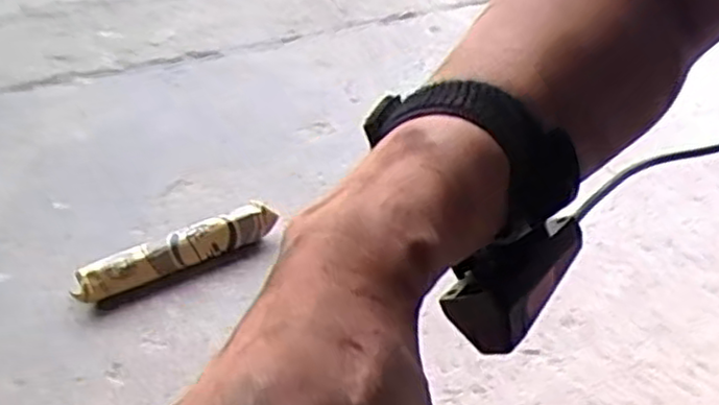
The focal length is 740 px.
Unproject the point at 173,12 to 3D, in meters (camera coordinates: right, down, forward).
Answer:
(-0.253, -0.259, 1.005)

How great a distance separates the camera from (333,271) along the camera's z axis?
219mm

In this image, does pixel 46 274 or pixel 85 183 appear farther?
pixel 85 183

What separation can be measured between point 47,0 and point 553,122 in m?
0.938

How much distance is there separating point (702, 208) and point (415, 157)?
19.34 inches

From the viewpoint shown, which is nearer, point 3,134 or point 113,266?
point 113,266

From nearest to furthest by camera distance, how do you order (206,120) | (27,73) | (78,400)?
(78,400)
(206,120)
(27,73)

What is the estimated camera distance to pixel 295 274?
229mm

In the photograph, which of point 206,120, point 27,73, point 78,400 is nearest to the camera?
point 78,400

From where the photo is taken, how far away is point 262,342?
0.213 metres

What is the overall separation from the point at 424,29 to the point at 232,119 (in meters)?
0.300

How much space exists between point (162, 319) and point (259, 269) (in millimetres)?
85

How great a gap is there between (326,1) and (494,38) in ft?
2.467

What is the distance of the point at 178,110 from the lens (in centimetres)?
81.6

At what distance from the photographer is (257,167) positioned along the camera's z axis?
2.303ft

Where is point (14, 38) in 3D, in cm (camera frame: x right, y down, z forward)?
(-43.3, -20.6, 92.4)

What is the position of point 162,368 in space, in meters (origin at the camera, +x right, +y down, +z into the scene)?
(-0.138, 0.117, 0.518)

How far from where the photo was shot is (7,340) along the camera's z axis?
545mm

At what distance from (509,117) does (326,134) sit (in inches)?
19.16

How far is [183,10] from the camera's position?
3.342ft

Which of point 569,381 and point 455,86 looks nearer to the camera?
point 455,86

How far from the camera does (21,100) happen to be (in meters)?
0.811

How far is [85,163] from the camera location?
72.6 cm
